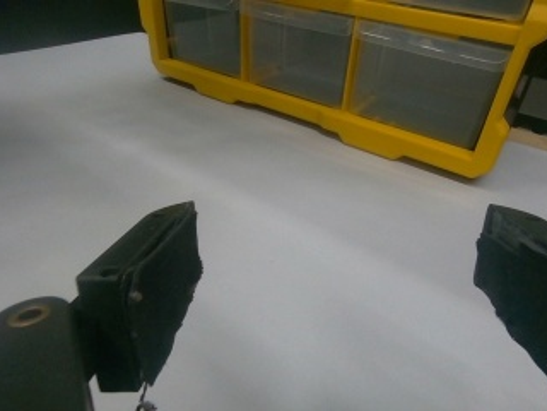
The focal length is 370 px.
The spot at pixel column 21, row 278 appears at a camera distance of 20.8 cm.
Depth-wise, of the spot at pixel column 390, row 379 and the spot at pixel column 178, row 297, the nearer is the spot at pixel column 178, row 297.
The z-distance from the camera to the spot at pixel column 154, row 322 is 7.5 cm.
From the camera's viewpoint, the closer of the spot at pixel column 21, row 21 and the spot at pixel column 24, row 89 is the spot at pixel column 24, row 89.
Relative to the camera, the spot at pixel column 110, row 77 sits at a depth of 46.5 cm.
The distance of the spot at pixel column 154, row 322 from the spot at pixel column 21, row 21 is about 61.1 cm.
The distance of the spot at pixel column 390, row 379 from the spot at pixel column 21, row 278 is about 19.6 cm.
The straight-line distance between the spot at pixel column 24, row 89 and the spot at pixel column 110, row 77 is 8.9 cm.
